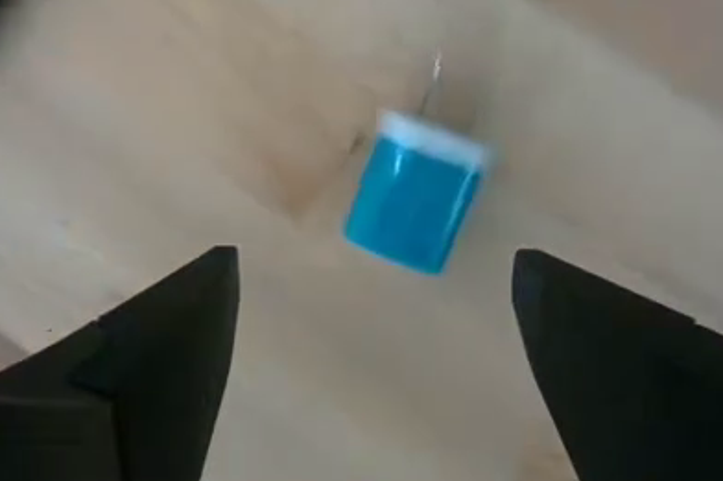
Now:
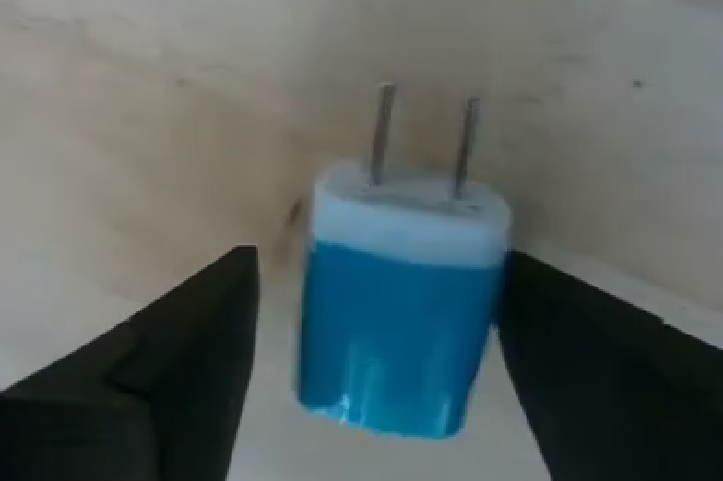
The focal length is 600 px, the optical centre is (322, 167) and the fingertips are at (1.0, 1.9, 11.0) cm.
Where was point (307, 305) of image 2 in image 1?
[361, 182]
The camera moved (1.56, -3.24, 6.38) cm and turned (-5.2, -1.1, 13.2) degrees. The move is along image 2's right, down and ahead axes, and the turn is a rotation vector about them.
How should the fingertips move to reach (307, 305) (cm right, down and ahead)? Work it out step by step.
In image 1: (361, 182)
Lens distortion: small
Corrected for the turn = (361, 182) rotated by (5.2, 1.1, -13.2) degrees = (369, 117)
Parallax in y = 117 - 305 = -188 px
Pixels from centre = 117 - 167 = -50 px
Depth = (focal length × move down - pixels from centre × move ahead) / parallax = (600 × (-3.24) - (-50) × 6.38) / (-188) = (-1944 - (-319)) / (-188) = -1625 / (-188) = 8.6 cm
Right of the camera = (x - centre x) × depth / focal length = (307 - 322) × 8.6 / 600 = -0.2 cm
Down from the camera = (y - centre y) × depth / focal length = (305 - 167) × 8.6 / 600 = 2.0 cm
Offset = (right, down, depth) - fingertips = (-0.2, 2.0, 8.6) - (1.0, 1.9, 11.0) = (-1.2, 0.1, -2.4) cm
Is that point where the fingertips would close? yes
